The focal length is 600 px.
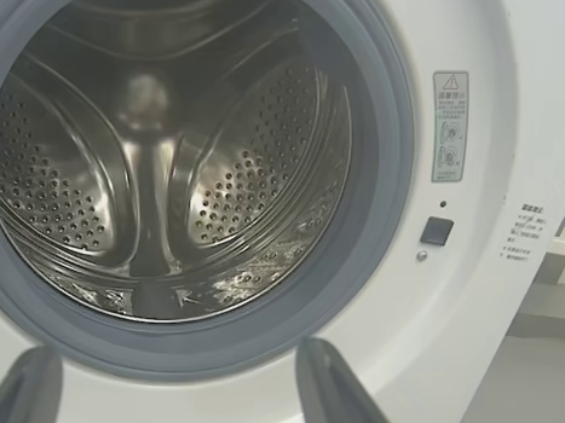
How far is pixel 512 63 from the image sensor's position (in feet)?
1.383

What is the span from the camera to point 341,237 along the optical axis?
468 millimetres

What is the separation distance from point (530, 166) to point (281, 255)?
190 millimetres

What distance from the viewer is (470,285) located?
0.485m

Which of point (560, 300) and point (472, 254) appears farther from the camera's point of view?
point (560, 300)

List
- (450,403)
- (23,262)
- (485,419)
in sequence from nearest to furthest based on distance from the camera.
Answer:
1. (23,262)
2. (450,403)
3. (485,419)

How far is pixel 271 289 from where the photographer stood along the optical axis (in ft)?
1.586

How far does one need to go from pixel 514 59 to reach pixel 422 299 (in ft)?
0.624

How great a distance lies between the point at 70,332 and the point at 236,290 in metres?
0.137

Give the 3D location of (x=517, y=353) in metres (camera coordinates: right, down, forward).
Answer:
(0.504, 0.311, 1.366)

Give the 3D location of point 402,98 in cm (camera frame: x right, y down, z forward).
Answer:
(7.8, -7.5, 42.1)

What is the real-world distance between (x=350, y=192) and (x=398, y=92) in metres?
0.083

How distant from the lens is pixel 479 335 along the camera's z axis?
510mm

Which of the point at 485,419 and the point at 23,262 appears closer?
the point at 23,262

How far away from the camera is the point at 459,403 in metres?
0.535

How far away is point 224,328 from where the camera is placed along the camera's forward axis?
0.478 meters

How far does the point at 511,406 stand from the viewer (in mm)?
1149
